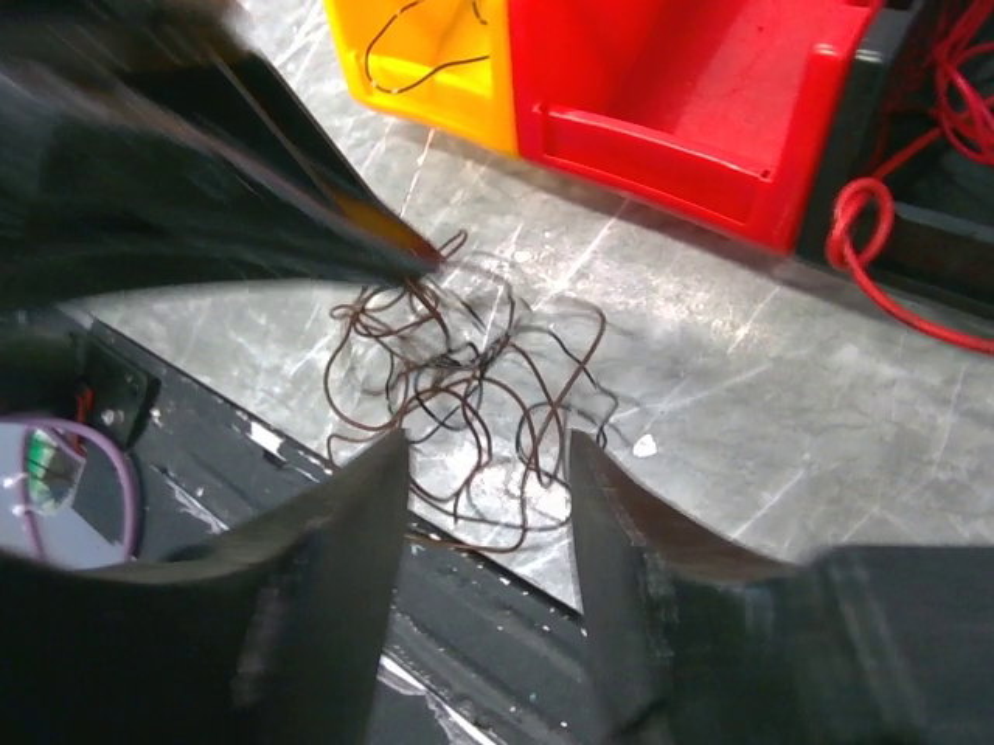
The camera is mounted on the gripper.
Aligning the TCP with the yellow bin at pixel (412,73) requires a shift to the left.
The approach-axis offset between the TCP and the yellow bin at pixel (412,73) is 20.5 cm.
